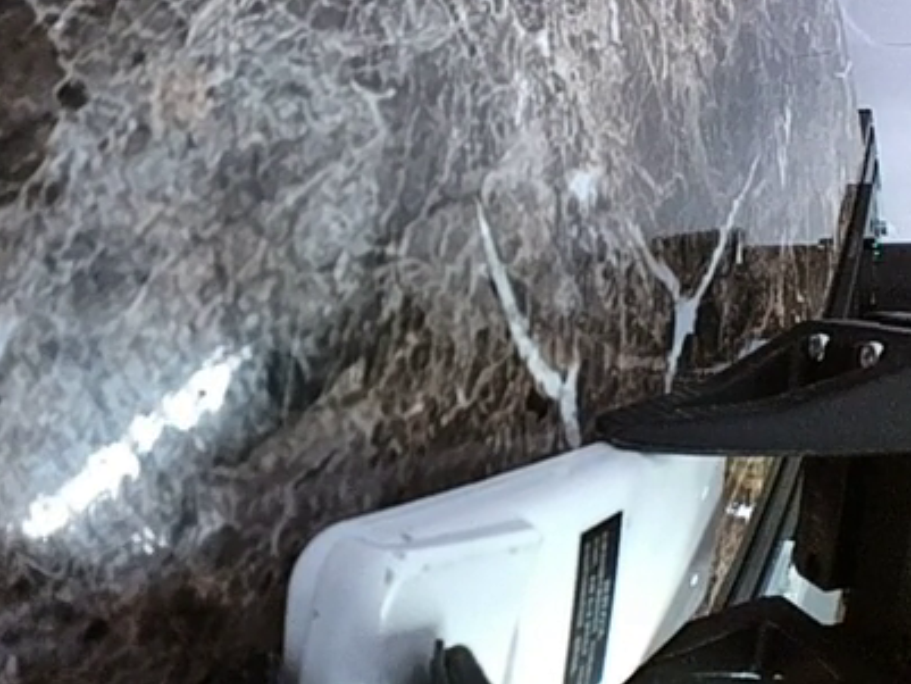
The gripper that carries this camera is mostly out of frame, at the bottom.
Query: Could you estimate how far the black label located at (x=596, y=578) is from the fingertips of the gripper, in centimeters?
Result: Approx. 5.2 cm.
